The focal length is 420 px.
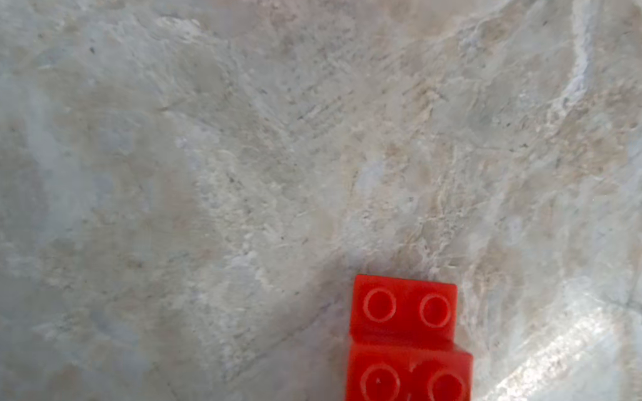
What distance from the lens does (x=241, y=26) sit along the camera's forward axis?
0.511ft

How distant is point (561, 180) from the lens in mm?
141

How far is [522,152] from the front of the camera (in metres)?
0.14

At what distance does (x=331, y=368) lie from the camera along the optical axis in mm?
137

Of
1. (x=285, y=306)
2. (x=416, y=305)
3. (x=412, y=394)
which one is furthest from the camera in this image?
(x=285, y=306)

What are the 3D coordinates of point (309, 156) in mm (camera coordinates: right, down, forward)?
(-3, -14, 148)

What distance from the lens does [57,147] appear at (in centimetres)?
15.3

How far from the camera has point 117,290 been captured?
0.477 ft

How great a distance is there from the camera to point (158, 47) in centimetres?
15.6

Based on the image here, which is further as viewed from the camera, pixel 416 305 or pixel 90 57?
pixel 90 57

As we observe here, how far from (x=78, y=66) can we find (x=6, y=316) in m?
0.08

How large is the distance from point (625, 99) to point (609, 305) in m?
0.07

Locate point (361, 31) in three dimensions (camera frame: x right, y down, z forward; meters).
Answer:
(0.016, -0.057, 0.153)

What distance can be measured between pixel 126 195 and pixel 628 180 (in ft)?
0.58

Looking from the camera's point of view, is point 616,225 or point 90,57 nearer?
point 616,225

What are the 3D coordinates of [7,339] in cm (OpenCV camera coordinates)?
(-9.1, 3.9, 14.5)

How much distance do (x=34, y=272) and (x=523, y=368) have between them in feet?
0.52

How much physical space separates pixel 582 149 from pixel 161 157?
0.15 metres

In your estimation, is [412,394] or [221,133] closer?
[412,394]

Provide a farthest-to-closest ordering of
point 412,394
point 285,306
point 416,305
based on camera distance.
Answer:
point 285,306, point 416,305, point 412,394

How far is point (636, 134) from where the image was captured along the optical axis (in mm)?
141

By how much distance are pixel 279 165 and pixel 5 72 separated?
0.293 feet

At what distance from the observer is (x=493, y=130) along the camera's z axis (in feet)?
0.47
